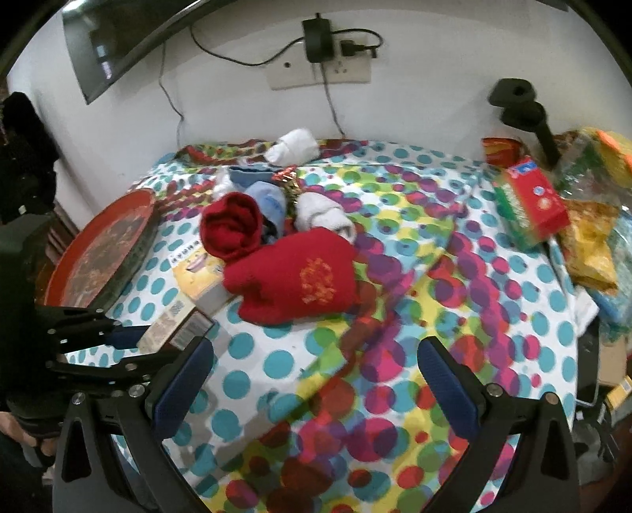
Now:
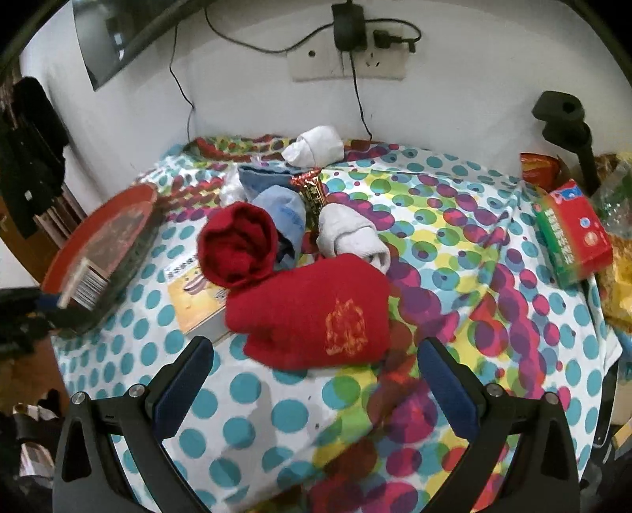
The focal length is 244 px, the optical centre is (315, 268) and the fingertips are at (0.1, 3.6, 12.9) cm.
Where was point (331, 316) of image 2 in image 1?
[304, 271]
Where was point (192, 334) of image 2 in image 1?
[196, 304]
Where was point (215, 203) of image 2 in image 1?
[208, 202]
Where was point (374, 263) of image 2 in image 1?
[341, 234]
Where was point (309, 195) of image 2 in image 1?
[288, 188]
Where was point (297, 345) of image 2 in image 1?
[280, 299]
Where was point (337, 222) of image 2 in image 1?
[310, 205]
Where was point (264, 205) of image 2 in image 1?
[250, 194]
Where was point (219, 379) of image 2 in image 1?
[218, 341]
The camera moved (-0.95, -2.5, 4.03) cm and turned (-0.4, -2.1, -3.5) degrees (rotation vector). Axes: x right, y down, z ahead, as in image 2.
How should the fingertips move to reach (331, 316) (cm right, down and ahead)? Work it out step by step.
In image 1: (304, 271)
Lens distortion: small
With the camera's turn undone = (304, 271) rotated by (0.4, 2.1, 3.5) degrees = (313, 269)
Shift in y = 269 - 316 = -47 px
Pixels from centre = 269 - 268 = 1 px
Depth = (focal length * move down - pixels from centre * move ahead) / shift = (244 * (-2.5) - 1 * 4.03) / (-47) = (-610 - 4.03) / (-47) = -614.03 / (-47) = 13.1 cm
Right of the camera = (x - centre x) * depth / focal length = (331 - 315) * 13.1 / 244 = 0.9 cm
Down from the camera = (y - centre y) * depth / focal length = (316 - 268) * 13.1 / 244 = 2.6 cm
From the fingertips = (right, down, depth) - fingertips = (0.9, 2.6, 13.1) - (0.1, 3.6, 12.9) = (0.8, -1.0, 0.2) cm
Between the fingers? yes
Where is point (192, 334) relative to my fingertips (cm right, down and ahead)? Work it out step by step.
In image 1: (196, 304)
Lens distortion: too large to triangulate
Depth by eye ~ 15.8 cm
Right of the camera ~ -9.0 cm
Down from the camera ~ 4.9 cm
From the fingertips = (right, down, depth) - fingertips = (-9.0, 4.9, 15.8) - (0.1, 3.6, 12.9) = (-9.1, 1.3, 2.9) cm
Between the fingers? no
